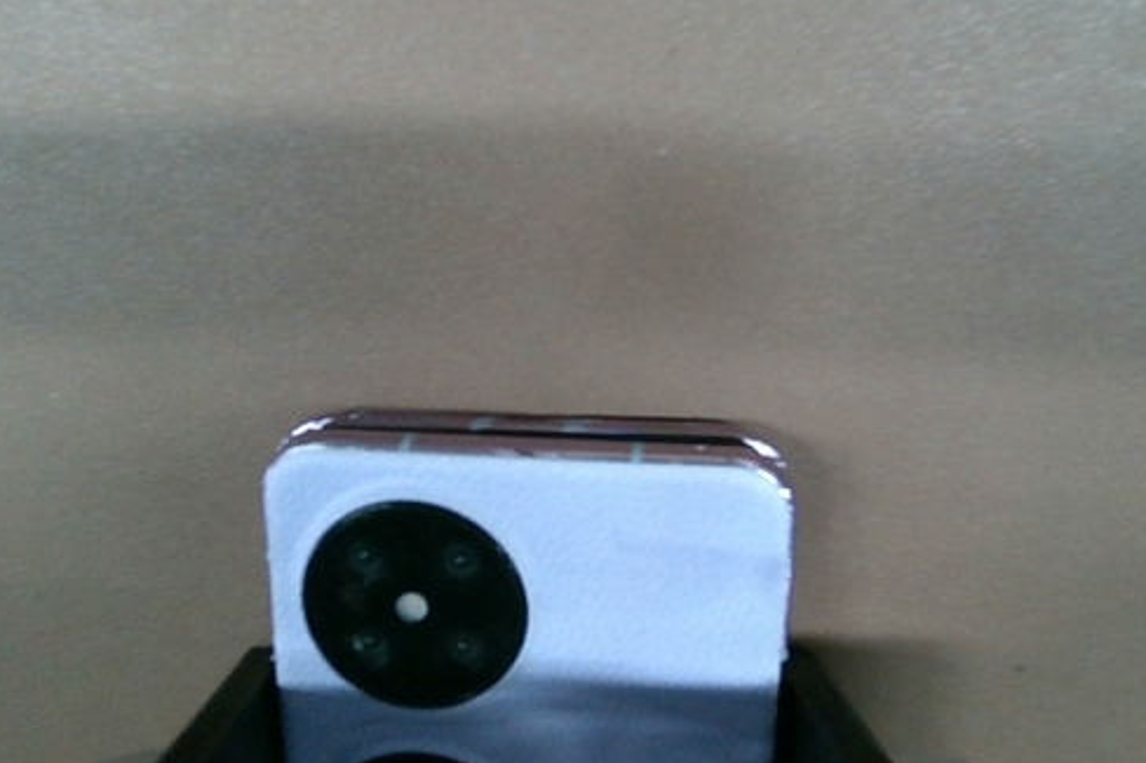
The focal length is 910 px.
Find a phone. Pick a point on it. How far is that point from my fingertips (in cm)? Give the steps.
Where the fingertips would meet: pixel (535, 667), depth: about 16.4 cm
Phone: pixel (529, 609), depth: about 12.5 cm
Forward = object depth - fingertip depth = 12.5 - 16.4 = -3.9 cm
Right of the fingertips: about 0.2 cm
Down from the fingertips: about -2.2 cm
Distance = sqrt(forward^2 + right^2 + down^2) = sqrt((-3.9)^2 + 0.2^2 + (-2.2)^2) = 4.5 cm
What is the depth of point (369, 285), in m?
0.133
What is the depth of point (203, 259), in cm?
13.4
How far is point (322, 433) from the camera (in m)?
0.128
